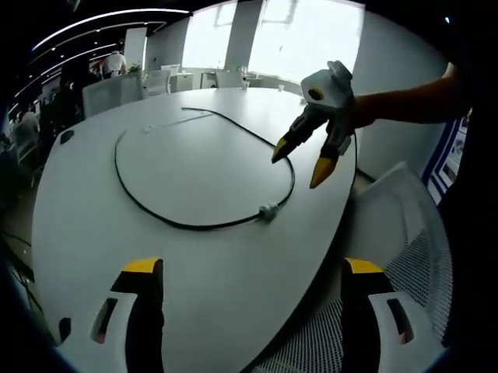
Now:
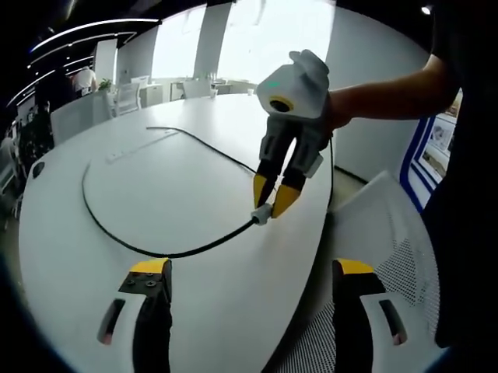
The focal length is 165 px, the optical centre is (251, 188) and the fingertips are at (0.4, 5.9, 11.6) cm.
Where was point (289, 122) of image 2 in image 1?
[317, 110]
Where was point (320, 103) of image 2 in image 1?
[343, 98]
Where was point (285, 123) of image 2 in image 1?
[314, 111]
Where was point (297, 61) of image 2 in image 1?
[331, 67]
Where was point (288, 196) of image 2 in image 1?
[326, 166]
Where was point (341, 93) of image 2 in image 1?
[364, 98]
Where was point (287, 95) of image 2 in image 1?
[321, 88]
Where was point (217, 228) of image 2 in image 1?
[245, 205]
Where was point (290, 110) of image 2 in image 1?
[321, 100]
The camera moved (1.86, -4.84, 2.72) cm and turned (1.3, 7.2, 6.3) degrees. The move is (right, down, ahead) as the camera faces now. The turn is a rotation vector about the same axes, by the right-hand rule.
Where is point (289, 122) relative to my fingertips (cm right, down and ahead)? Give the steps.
In image 1: (317, 110)
Lens distortion: too large to triangulate
Depth by eye: about 19.8 cm
Right of the camera: about 5.0 cm
Down from the camera: about -8.6 cm
Offset = (right, down, depth) - fingertips = (5.0, -8.6, 19.8) - (0.4, 5.9, 11.6) = (4.6, -14.5, 8.2) cm
Between the fingers? no
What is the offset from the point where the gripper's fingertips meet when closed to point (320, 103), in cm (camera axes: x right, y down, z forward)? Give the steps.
In image 1: (343, 98)
Lens distortion: too large to triangulate
Depth by eye: about 14.8 cm
Right of the camera: about 7.4 cm
Down from the camera: about -9.0 cm
Offset = (right, down, depth) - fingertips = (7.4, -9.0, 14.8) - (0.4, 5.9, 11.6) = (7.0, -14.9, 3.2) cm
Between the fingers? no
